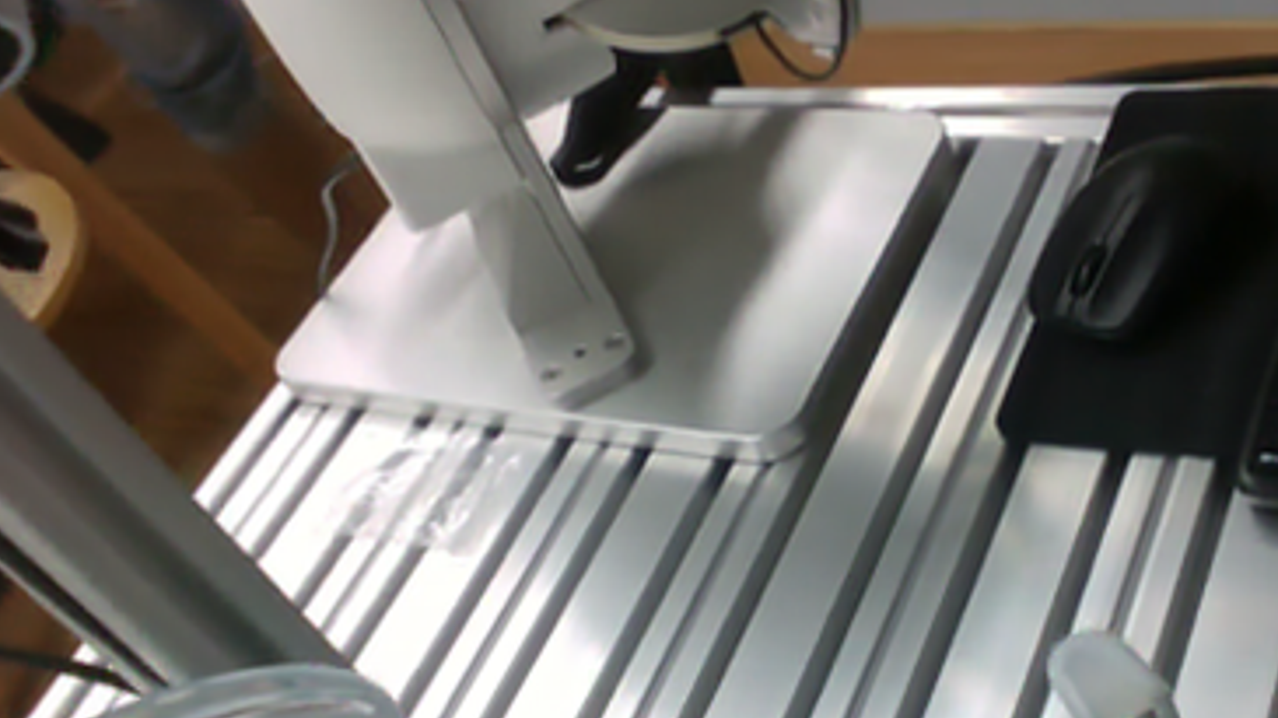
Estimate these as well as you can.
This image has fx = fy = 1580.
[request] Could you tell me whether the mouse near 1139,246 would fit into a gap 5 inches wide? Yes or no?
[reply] Yes
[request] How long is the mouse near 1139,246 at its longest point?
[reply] 3.7 inches
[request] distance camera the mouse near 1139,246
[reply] 23.8 inches
